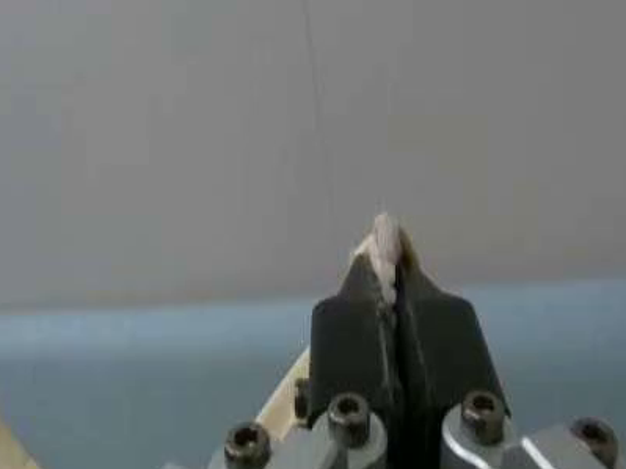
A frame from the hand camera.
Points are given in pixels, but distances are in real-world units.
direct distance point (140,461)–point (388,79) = 58.2 cm
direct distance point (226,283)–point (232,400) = 17.9 cm
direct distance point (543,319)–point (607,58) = 21.5 cm
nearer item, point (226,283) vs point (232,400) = Point (232,400)
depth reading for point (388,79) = 64.4 cm
